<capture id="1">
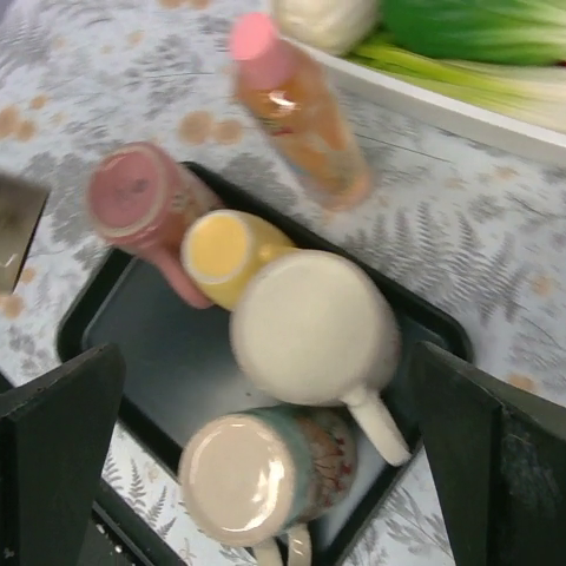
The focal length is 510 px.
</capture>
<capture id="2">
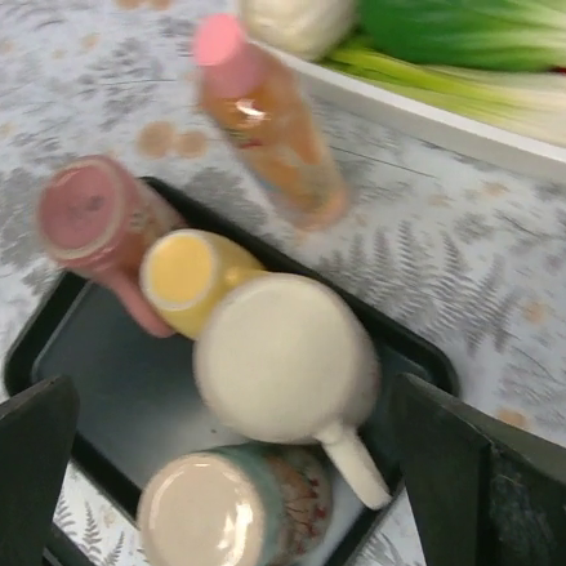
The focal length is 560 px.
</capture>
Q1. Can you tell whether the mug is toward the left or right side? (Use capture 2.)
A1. left

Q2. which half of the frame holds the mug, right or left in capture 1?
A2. left

